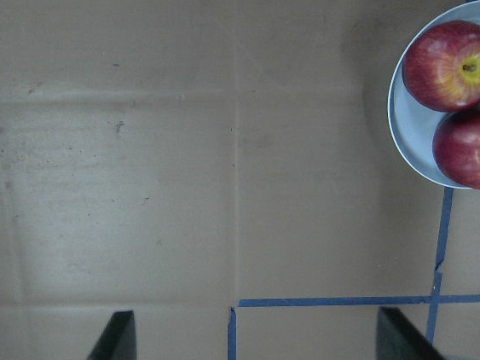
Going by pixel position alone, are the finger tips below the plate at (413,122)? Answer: yes
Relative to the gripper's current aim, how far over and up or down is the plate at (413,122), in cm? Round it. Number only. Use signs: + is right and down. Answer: (+18, -9)
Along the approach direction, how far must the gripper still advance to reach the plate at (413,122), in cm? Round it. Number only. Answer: 25
